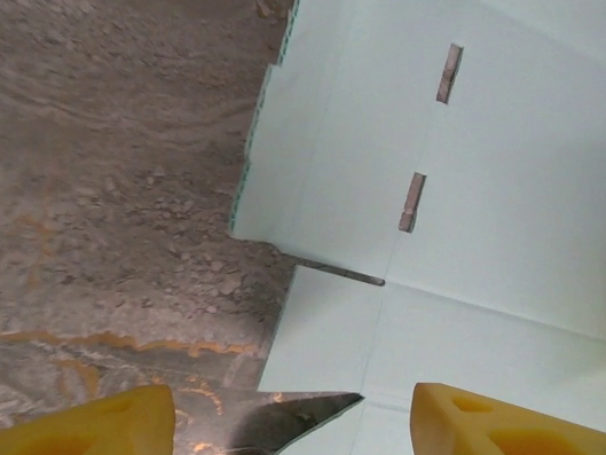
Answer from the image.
Comparing the point at (34, 144) with the paper box @ (463, 196), the object at greater depth is the paper box @ (463, 196).
The range from the camera to the point at (512, 203) is 16.8 cm.
The point at (348, 49) has a depth from the camera of 14.4 cm.
The Euclidean distance from the paper box @ (463, 196) to the point at (93, 355) measures 13.1 cm.
The distance between the lens and the point at (265, 389) is 14.2 cm.
The point at (312, 68) lies at roughly 14.1 cm from the camera.
The distance between the lens and the point at (324, 84) is 14.2 cm.
The estimated distance from the point at (34, 144) to the point at (312, 68) is 8.3 cm.
